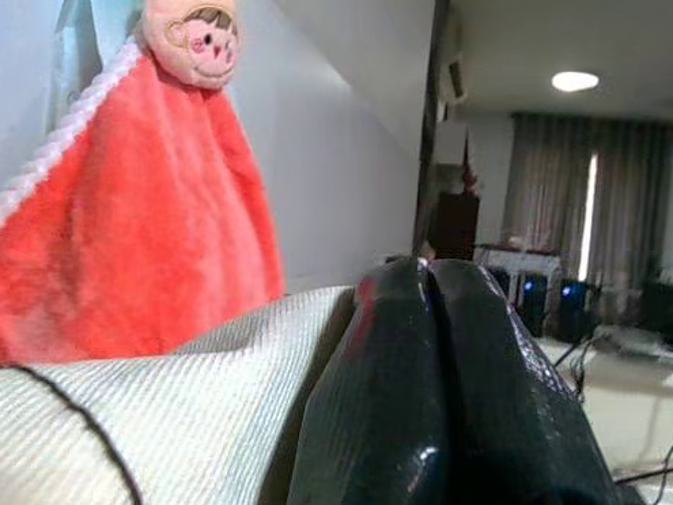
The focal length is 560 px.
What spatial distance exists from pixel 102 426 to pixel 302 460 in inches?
0.85

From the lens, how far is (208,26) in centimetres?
30.6

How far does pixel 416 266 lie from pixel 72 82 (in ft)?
0.823

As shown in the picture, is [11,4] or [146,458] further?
[11,4]

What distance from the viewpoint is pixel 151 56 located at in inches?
11.28

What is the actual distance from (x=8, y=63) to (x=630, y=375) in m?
0.953

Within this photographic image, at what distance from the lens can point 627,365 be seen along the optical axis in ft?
2.908

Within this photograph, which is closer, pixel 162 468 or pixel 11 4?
pixel 162 468

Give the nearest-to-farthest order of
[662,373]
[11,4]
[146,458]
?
[146,458]
[11,4]
[662,373]

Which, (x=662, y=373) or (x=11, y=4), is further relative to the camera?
(x=662, y=373)

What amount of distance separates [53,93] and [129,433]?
0.258 meters

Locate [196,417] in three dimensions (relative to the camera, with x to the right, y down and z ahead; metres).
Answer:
(-0.016, 0.019, 0.065)

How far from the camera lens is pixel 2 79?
24.8 centimetres

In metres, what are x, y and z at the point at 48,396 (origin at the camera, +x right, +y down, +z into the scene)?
(-0.032, 0.016, 0.062)

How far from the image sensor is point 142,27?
0.947 feet

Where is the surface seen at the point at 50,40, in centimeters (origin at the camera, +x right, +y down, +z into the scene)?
(-13.8, -10.3, 26.6)

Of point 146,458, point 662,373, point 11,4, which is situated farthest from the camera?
point 662,373

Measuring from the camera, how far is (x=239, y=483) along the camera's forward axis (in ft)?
0.209

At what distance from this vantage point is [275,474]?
0.066 meters

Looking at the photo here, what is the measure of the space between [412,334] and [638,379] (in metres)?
0.978

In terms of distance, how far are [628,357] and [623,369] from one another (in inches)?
0.96

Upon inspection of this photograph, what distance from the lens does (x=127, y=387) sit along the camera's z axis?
2.54 inches

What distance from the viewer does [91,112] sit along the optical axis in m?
0.261
